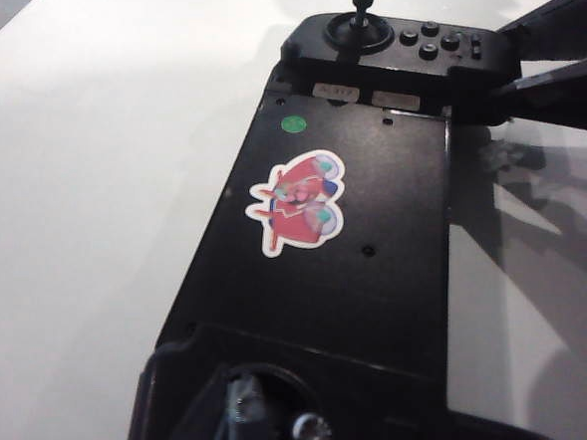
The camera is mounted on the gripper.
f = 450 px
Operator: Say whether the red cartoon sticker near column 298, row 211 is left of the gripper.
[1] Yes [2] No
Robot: 2
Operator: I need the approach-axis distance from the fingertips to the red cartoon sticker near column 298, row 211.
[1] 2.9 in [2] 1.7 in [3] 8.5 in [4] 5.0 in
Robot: 1
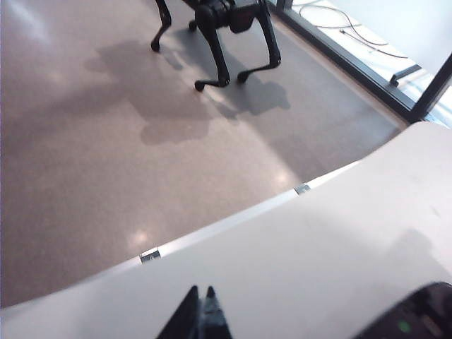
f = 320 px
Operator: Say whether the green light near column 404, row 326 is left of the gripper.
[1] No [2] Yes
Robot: 1
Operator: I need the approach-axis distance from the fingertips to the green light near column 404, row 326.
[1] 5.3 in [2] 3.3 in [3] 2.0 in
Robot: 1
